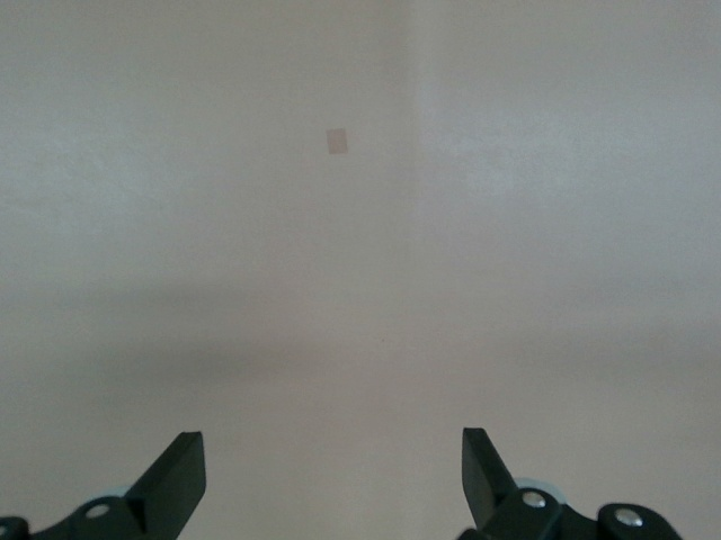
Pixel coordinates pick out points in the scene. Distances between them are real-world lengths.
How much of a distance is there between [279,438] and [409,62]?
51.7 cm

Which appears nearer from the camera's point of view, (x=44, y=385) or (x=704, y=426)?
(x=44, y=385)

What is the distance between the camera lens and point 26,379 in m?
0.57

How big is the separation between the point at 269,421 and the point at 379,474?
0.17 meters

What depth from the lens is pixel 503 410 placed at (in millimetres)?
599

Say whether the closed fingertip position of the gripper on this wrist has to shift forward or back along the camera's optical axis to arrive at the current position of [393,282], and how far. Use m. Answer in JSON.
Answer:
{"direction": "forward", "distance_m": 0.405}

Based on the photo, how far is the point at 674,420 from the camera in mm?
609

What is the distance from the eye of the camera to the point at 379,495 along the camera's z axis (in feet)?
2.00

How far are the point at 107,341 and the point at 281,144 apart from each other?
34.2cm

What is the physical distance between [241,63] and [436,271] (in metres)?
0.35

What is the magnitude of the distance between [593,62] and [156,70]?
1.766 ft

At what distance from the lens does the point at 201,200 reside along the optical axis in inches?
21.52

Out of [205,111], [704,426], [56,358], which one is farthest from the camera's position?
[704,426]

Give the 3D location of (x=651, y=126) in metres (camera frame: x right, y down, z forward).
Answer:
(0.368, -0.190, 0.553)

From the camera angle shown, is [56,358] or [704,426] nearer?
[56,358]

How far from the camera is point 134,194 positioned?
543 millimetres

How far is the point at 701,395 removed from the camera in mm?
606

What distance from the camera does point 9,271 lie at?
550mm

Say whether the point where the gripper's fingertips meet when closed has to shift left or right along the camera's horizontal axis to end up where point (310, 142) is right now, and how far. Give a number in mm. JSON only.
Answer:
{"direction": "left", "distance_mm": 56}

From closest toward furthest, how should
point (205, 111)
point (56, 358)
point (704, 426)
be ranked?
point (205, 111), point (56, 358), point (704, 426)

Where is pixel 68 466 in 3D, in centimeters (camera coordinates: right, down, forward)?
(-40.2, 26.1, 58.8)

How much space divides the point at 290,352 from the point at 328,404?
8.8 centimetres

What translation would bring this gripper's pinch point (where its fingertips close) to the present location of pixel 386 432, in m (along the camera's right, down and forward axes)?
(0.042, 0.154, 0.433)

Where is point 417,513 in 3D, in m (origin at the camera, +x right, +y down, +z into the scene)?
(0.076, 0.339, 0.616)

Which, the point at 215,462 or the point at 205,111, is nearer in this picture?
the point at 205,111

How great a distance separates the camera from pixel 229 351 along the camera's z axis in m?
0.57

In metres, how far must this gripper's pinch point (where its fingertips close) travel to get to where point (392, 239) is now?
0.41
